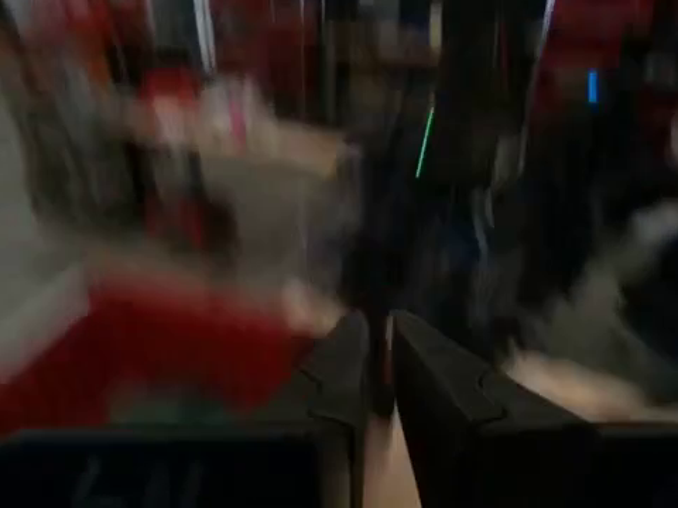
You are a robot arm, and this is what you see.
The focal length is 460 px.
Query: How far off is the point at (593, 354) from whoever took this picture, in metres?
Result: 2.088 metres
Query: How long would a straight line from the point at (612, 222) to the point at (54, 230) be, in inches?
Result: 136.9 inches
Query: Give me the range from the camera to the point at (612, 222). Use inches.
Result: 98.9 inches
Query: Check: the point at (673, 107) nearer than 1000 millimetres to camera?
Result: no
